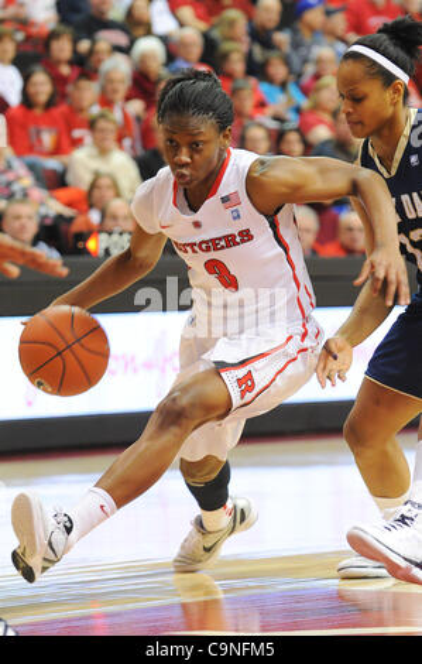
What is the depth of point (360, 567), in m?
8.633
